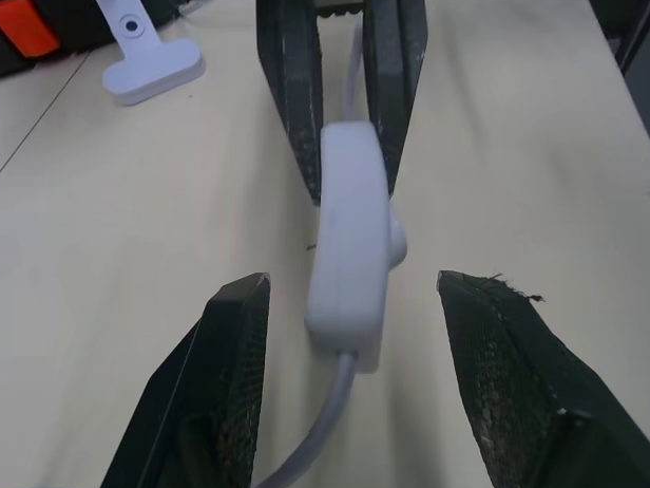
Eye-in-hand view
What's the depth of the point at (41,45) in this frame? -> 34 cm
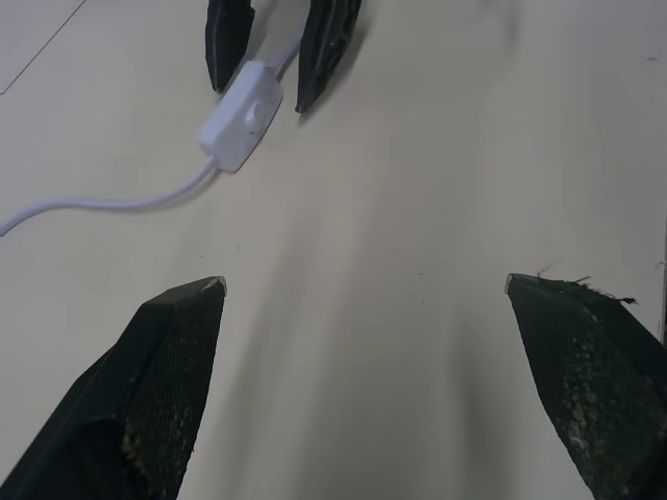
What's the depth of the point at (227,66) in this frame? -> 22 cm
